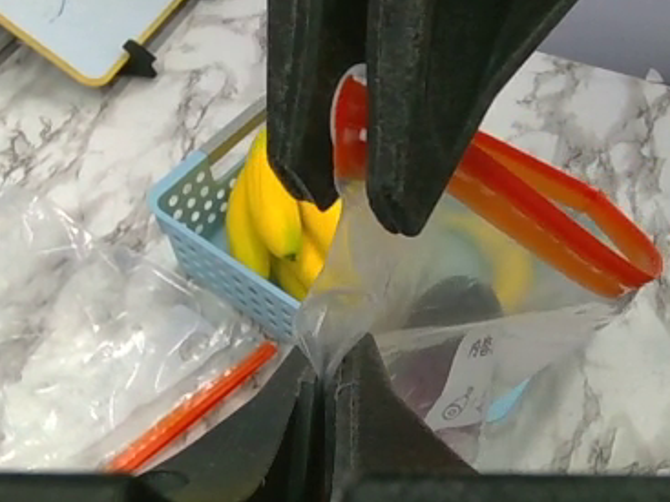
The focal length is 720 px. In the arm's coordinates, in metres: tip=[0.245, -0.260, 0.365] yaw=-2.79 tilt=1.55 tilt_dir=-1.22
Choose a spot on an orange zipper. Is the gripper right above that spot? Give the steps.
Orange zipper: at (188, 406)
Going straight down, the gripper lands at: (333, 348)
Gap right in the picture ~ -0.104 m
Gap up in the picture ~ 0.157 m (measured in the arm's xy plane; from this camera angle, the point appears below the landing spot)
Picture right, in the arm's axes = (cos(yaw), sin(yaw)) = (cos(-2.79), sin(-2.79)) = (-0.939, -0.344)
Picture up, in the arm's axes = (-sin(yaw), cos(yaw)) = (0.344, -0.939)
Move = gap right * picture right + gap up * picture up = -0.104 * (-0.939, -0.344) + 0.157 * (0.344, -0.939) = (0.152, -0.112) m
Goal = tip + move = (0.245, -0.260) + (0.152, -0.112) = (0.397, -0.372) m
Distance to move = sqrt(0.152**2 + (-0.112)**2) = 0.189 m
Lined up (within 0.02 m)? 0.189 >= 0.02, so no
